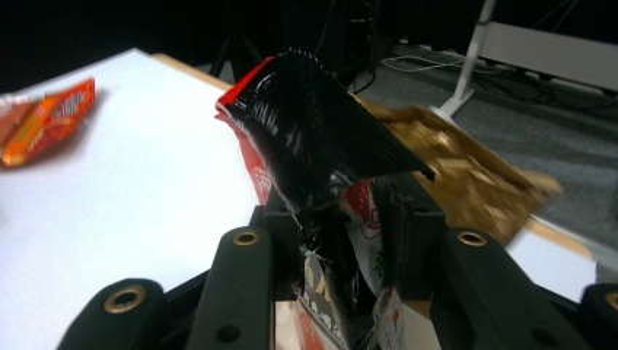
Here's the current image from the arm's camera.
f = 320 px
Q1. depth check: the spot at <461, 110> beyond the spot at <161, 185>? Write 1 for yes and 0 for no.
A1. 1

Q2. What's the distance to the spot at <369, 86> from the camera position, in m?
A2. around 1.745 m

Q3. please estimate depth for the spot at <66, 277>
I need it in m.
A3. around 0.291 m

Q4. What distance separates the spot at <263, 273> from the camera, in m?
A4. around 0.061 m

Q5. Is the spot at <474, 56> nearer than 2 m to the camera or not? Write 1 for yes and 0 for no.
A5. 1

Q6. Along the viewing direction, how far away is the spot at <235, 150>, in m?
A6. around 0.411 m

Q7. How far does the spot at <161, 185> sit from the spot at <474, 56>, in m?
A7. around 1.470 m

